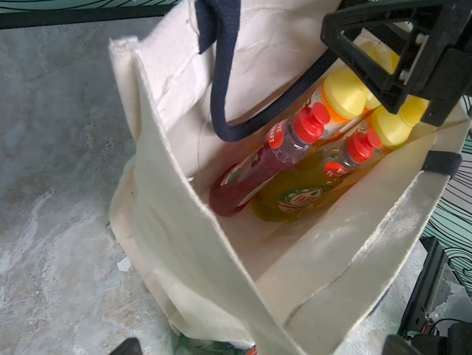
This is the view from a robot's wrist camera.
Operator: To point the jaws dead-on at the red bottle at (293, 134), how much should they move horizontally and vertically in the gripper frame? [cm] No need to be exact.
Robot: Right: 3 centimetres / up: 4 centimetres
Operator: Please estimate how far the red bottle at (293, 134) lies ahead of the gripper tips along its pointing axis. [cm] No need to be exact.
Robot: 17 centimetres
